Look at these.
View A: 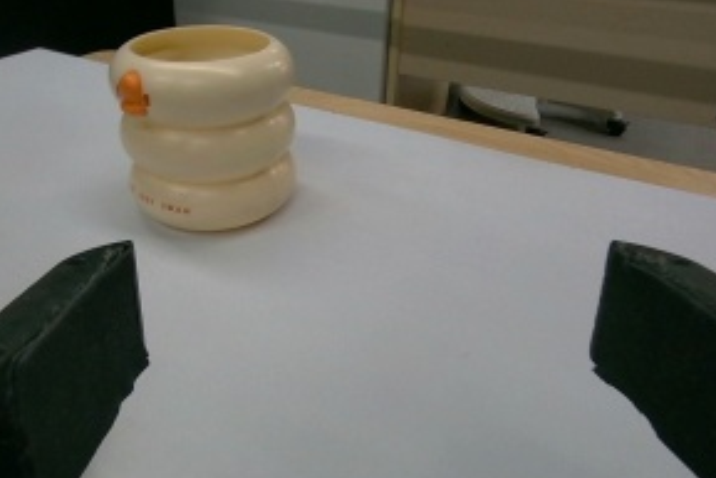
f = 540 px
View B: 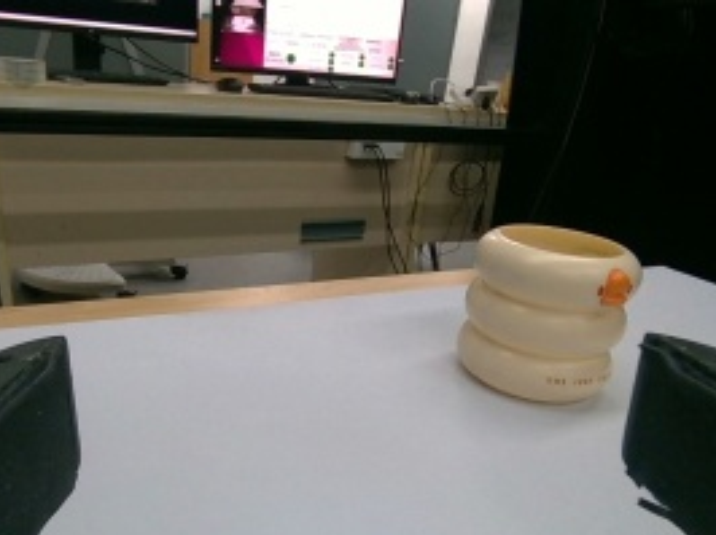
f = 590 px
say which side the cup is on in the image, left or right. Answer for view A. left
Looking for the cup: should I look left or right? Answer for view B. right
